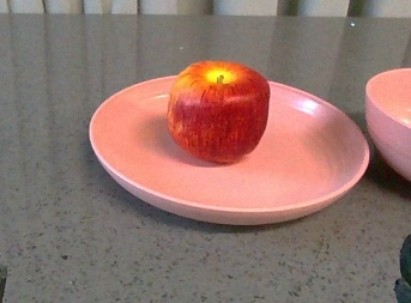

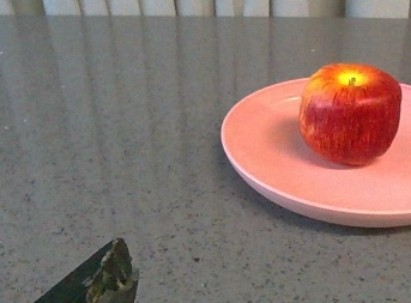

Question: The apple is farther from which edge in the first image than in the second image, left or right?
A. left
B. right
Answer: B.

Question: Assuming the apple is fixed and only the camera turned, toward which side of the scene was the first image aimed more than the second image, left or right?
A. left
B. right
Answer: B.

